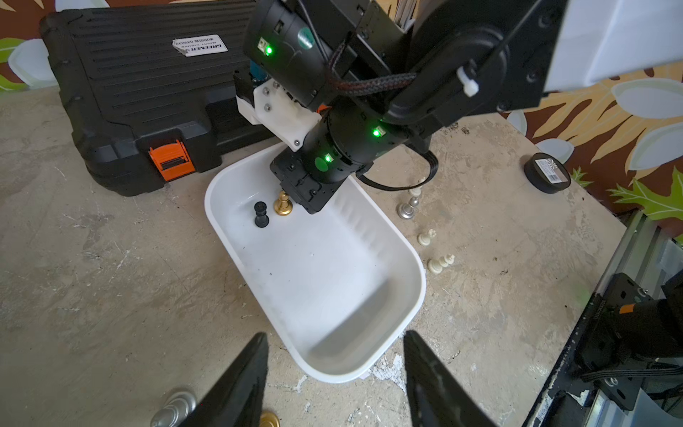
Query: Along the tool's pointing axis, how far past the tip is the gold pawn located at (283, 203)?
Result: 8.9 in
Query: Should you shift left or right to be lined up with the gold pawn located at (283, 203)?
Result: left
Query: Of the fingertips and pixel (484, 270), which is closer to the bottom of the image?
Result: the fingertips
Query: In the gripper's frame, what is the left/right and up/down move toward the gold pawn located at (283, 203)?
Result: left by 2.9 in / down by 2.0 in
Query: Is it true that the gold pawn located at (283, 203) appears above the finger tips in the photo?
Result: yes
